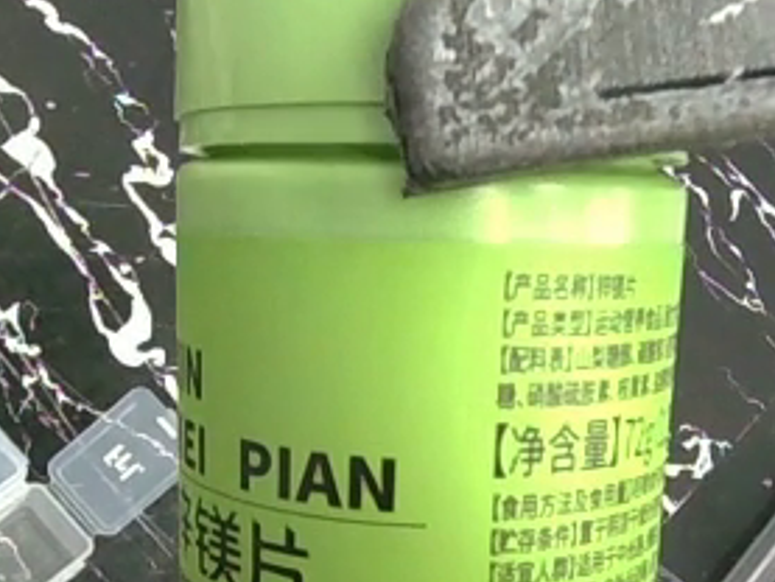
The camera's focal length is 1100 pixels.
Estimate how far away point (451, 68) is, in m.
0.076
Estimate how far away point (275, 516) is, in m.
0.094
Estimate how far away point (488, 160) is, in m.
0.080
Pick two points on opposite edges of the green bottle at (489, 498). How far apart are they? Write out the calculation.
Physical size ≈ 4.5 cm
Edge pixels: (183, 498), (661, 498)
Apparent size = 661 - 183 = 478 px
